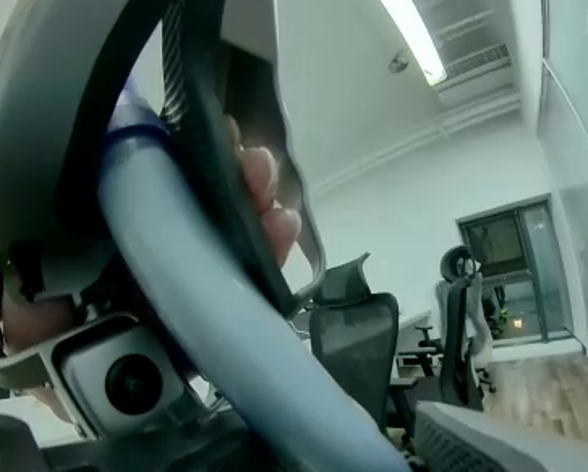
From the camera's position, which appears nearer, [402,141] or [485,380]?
[485,380]

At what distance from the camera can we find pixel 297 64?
2754 mm

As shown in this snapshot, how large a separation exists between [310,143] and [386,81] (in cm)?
145.3

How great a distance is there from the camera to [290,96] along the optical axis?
124.27 inches

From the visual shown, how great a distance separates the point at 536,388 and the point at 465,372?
1414 millimetres

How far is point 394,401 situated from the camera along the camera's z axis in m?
0.874

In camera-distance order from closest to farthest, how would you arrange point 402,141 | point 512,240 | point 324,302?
point 324,302
point 512,240
point 402,141

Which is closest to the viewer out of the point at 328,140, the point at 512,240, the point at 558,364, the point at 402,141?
the point at 558,364

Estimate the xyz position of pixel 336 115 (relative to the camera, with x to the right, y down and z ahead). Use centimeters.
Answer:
(53.3, -172.5, 342.7)

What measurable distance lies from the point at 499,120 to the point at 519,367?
3.083m

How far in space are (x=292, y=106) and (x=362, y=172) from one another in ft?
4.645

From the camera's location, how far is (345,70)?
280.5 cm

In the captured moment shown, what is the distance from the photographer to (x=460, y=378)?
2.810 feet

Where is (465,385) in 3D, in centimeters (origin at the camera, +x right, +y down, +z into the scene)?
(79.8, 69.7, 83.5)

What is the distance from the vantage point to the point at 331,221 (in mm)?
4207

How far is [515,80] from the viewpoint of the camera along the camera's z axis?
6.361ft

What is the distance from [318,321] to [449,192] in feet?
9.283

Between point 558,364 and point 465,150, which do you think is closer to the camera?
point 558,364

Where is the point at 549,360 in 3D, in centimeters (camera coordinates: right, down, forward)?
(271.5, 124.5, 149.6)

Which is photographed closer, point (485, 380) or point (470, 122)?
point (485, 380)

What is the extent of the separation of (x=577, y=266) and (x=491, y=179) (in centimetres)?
149.3

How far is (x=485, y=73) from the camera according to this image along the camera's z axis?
2118 mm

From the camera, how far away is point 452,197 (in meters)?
2.847
